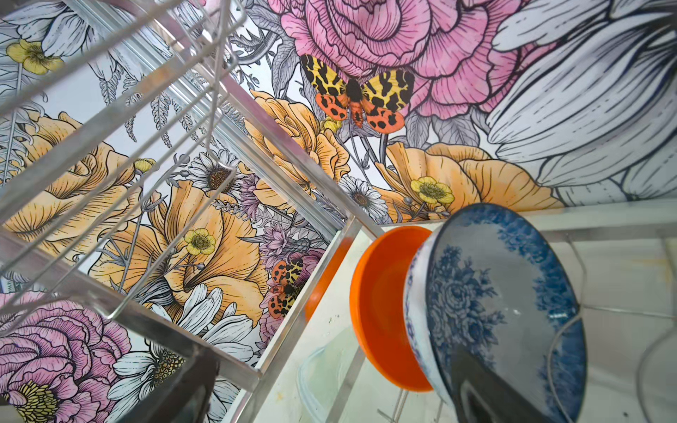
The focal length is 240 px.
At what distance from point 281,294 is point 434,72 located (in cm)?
55.5

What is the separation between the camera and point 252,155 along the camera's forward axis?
584 millimetres

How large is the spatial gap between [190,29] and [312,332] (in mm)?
533

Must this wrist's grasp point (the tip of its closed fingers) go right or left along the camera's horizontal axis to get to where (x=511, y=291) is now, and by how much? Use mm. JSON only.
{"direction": "right", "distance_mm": 130}

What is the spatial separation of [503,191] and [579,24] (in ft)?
0.545

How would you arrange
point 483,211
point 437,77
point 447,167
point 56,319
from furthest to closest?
1. point 56,319
2. point 447,167
3. point 437,77
4. point 483,211

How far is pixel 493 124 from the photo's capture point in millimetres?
237

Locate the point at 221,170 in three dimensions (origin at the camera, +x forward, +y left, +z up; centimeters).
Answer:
(57.2, 26.7, 12.2)

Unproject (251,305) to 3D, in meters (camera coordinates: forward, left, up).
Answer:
(0.589, 0.198, -0.188)

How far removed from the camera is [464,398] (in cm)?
8.4

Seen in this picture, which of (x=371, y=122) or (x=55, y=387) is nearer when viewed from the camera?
(x=371, y=122)

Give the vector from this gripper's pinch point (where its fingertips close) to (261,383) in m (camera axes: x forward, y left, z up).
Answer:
(0.081, 0.050, -0.059)

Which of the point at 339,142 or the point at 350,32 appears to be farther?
the point at 339,142

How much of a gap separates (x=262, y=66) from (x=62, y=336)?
0.572 m

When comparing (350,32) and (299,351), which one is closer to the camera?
(350,32)

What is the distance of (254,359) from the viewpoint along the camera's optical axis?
1.918ft

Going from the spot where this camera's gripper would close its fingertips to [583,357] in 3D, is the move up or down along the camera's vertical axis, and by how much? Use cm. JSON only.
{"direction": "down", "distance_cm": 2.1}

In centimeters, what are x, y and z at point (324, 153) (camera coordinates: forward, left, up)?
(45.2, 1.4, 12.6)

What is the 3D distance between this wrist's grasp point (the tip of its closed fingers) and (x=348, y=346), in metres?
0.281

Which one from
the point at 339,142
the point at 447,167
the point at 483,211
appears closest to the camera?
the point at 483,211

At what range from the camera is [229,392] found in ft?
1.807

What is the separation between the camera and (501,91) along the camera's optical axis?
0.212 meters

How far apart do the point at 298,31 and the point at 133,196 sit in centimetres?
45.1

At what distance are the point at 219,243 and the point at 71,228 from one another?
0.831 feet

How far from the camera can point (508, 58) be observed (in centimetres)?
19.2

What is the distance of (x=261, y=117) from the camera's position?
202 mm

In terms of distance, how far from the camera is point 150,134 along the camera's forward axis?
509 millimetres
